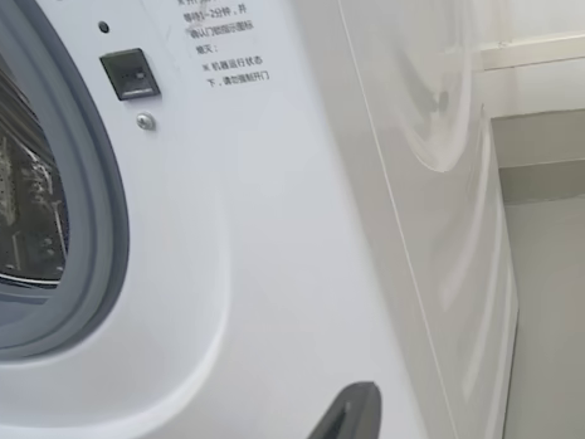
Question: What's the camera depth reading for pixel column 93, row 107? I need it in centimeters. Number only.
Answer: 34.8

Question: How far is pixel column 328, row 341 from pixel column 93, row 107? I need it in centimeters. Number only.
Answer: 16.3

Question: Which is at less depth: pixel column 523, row 112 or pixel column 87, row 0?
Answer: pixel column 87, row 0

Question: Calculate the distance from pixel column 482, row 269 to pixel column 523, row 112. I need it in centimeters. Number only.
Answer: 66.4

Question: Please report the distance between the lens and pixel column 264, row 223. I need it in centimeters. Number only.
Answer: 32.1

Question: What's the depth of pixel column 482, row 269 in this frame? I need it in centimeters. Number only.
Answer: 55.4

Question: So how far away from us is pixel column 327, row 9 in this picture? I need it in centimeters. Number only.
Answer: 29.0

